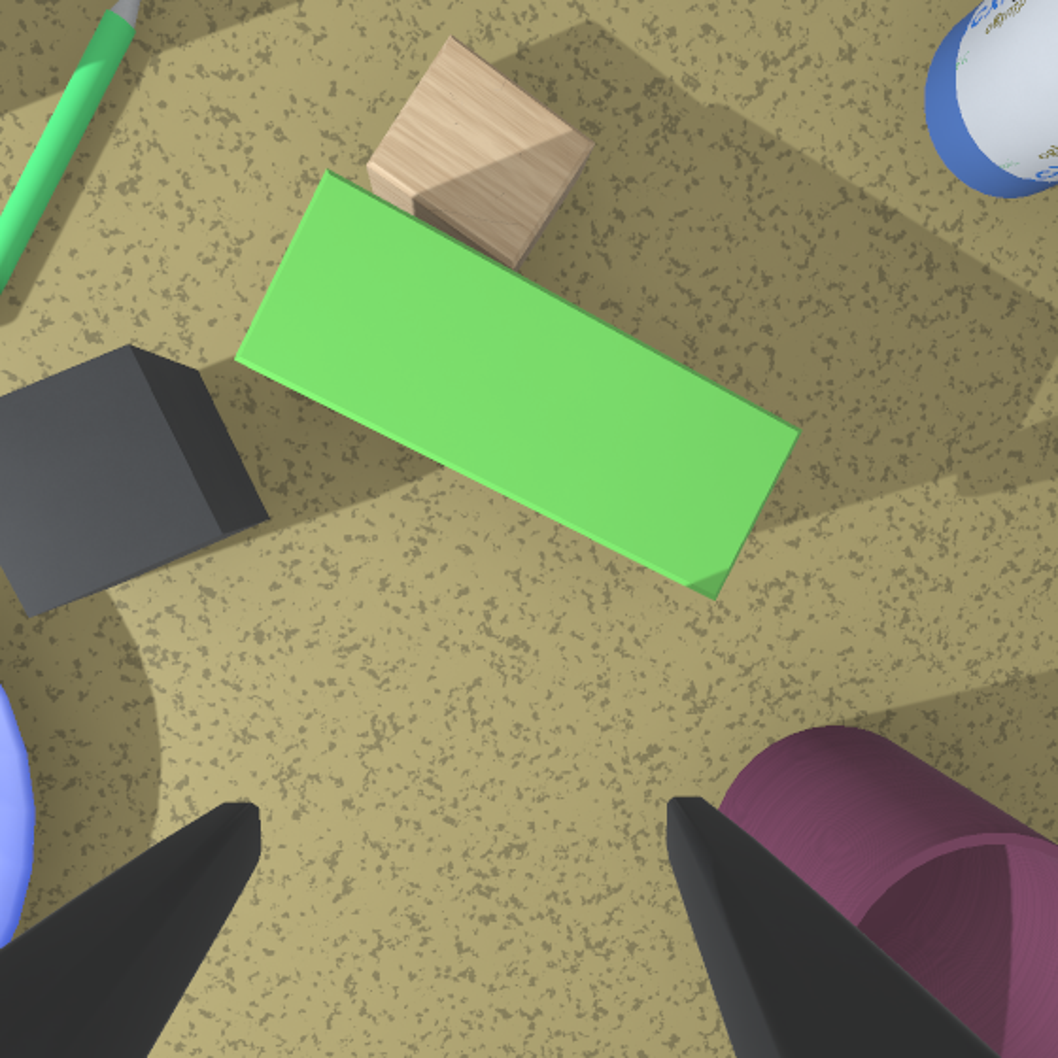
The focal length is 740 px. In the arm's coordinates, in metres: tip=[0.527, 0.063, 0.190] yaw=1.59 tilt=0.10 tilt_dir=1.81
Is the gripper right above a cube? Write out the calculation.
Cube: at (114, 477)
Going straight down, the gripper lands at: (455, 656)
Gap right in the image ≈ -0.081 m
Gap up in the image ≈ 0.060 m
Image right, in the arm's axes = (cos(yaw), sin(yaw)) = (cos(1.59), sin(1.59)) = (-0.019, 1.000)
Image up, in the arm's axes = (-sin(yaw), cos(yaw)) = (-1.000, -0.019)
Move = gap right * image right + gap up * image up = -0.081 * (-0.019, 1.000) + 0.060 * (-1.000, -0.019) = (-0.058, -0.082) m
New position = tip + move = (0.527, 0.063) + (-0.058, -0.082) = (0.469, -0.019) m
Length of the move = sqrt((-0.058)^2 + (-0.082)^2) = 0.100 m
Lined up (within 0.02 m)? 0.100 >= 0.02, so no
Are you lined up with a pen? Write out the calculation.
Pen: at (65, 133)
Going straight down, the gripper lands at: (455, 656)
Gap right in the image ≈ -0.106 m
Gap up in the image ≈ 0.156 m
Image right, in the arm's axes = (cos(yaw), sin(yaw)) = (cos(1.59), sin(1.59)) = (-0.019, 1.000)
Image up, in the arm's axes = (-sin(yaw), cos(yaw)) = (-1.000, -0.019)
Move = gap right * image right + gap up * image up = -0.106 * (-0.019, 1.000) + 0.156 * (-1.000, -0.019) = (-0.154, -0.109) m
New position = tip + move = (0.527, 0.063) + (-0.154, -0.109) = (0.373, -0.046) m
Length of the move = sqrt((-0.154)^2 + (-0.109)^2) = 0.189 m
Lined up (within 0.02 m)? 0.189 >= 0.02, so no
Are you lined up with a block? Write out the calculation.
Block: at (514, 388)
Going straight down, the gripper lands at: (455, 656)
Gap right in the image ≈ 0.015 m
Gap up in the image ≈ 0.080 m
Image right, in the arm's axes = (cos(yaw), sin(yaw)) = (cos(1.59), sin(1.59)) = (-0.019, 1.000)
Image up, in the arm's axes = (-sin(yaw), cos(yaw)) = (-1.000, -0.019)
Move = gap right * image right + gap up * image up = 0.015 * (-0.019, 1.000) + 0.080 * (-1.000, -0.019) = (-0.080, 0.013) m
New position = tip + move = (0.527, 0.063) + (-0.080, 0.013) = (0.447, 0.076) m
Length of the move = sqrt((-0.080)^2 + 0.013^2) = 0.081 m
Lined up (within 0.02 m)? 0.081 >= 0.02, so no
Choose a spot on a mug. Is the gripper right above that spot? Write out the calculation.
Mug: at (945, 907)
Going straight down, the gripper lands at: (455, 656)
Gap right in the image ≈ 0.165 m
Gap up in the image ≈ -0.090 m
Image right, in the arm's axes = (cos(yaw), sin(yaw)) = (cos(1.59), sin(1.59)) = (-0.019, 1.000)
Image up, in the arm's axes = (-sin(yaw), cos(yaw)) = (-1.000, -0.019)
Move = gap right * image right + gap up * image up = 0.165 * (-0.019, 1.000) + (-0.090) * (-1.000, -0.019) = (0.087, 0.167) m
New position = tip + move = (0.527, 0.063) + (0.087, 0.167) = (0.614, 0.230) m
Length of the move = sqrt(0.087^2 + 0.167^2) = 0.188 m
Lined up (within 0.02 m)? 0.188 >= 0.02, so no
